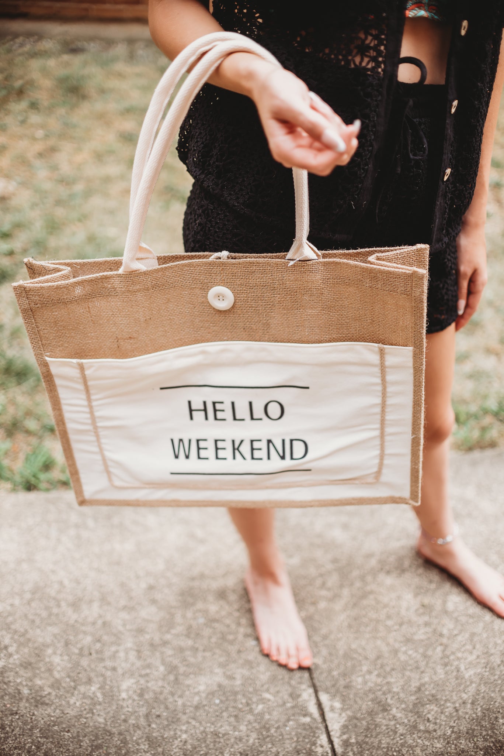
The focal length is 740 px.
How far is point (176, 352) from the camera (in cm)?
76.4
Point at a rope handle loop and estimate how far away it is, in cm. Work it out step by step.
Pixel: (169, 131)
Opposite edges: (155, 265), (198, 38)
Apparent size = √((198 - 155)² + (265 - 38)²) = 231 px
True size ≈ 21.6 cm
Depth = focal length · true size / apparent size = 740 · 21.6 / 231 = 69.2 cm
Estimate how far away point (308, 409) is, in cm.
79.0
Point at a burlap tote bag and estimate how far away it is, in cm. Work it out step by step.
Pixel: (230, 357)
Opposite edges: (29, 274), (419, 433)
Apparent size = √((419 - 29)² + (433 - 274)²) = 421 px
True size ≈ 43.4 cm
Depth = focal length · true size / apparent size = 740 · 43.4 / 421 = 76.3 cm
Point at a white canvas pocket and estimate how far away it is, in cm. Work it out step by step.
Pixel: (241, 413)
Opposite edges: (66, 416), (410, 411)
Apparent size = √((410 - 66)² + (416 - 411)²) = 344 px
True size ≈ 36.8 cm
Depth = focal length · true size / apparent size = 740 · 36.8 / 344 = 79.2 cm
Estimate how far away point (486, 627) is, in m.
1.009
